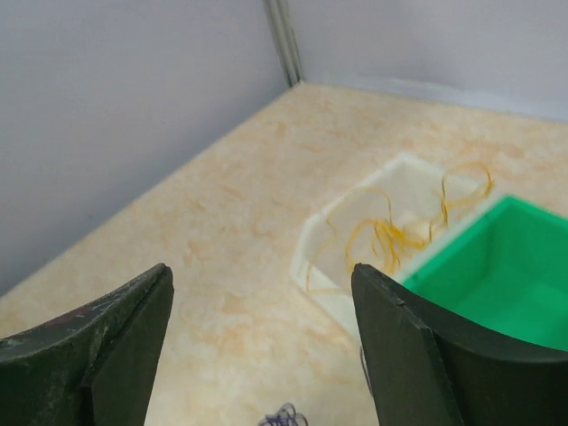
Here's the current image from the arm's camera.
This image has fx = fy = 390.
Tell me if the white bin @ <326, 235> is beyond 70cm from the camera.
no
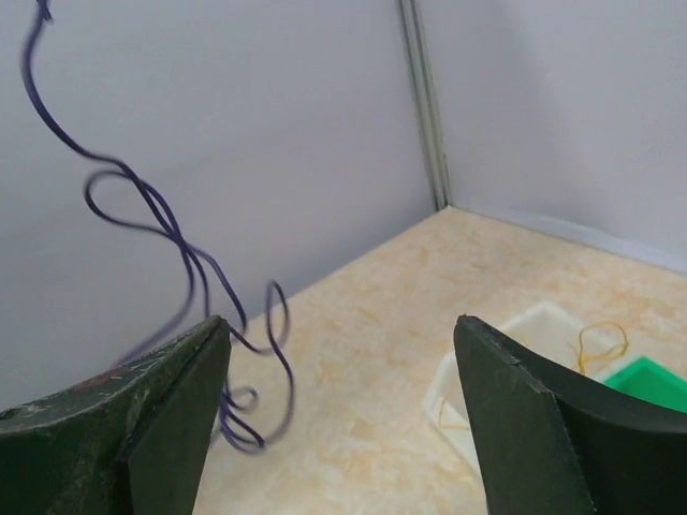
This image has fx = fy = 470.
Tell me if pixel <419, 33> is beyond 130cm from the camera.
no
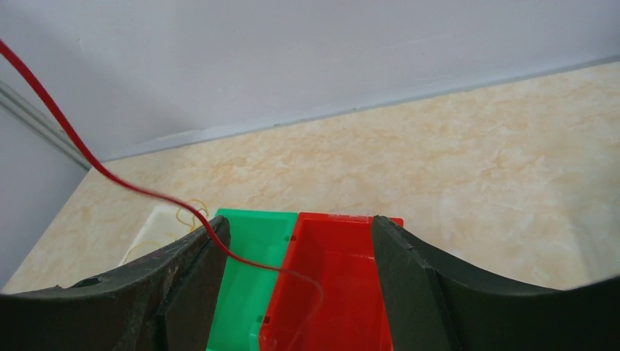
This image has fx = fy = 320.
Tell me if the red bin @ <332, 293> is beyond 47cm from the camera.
no
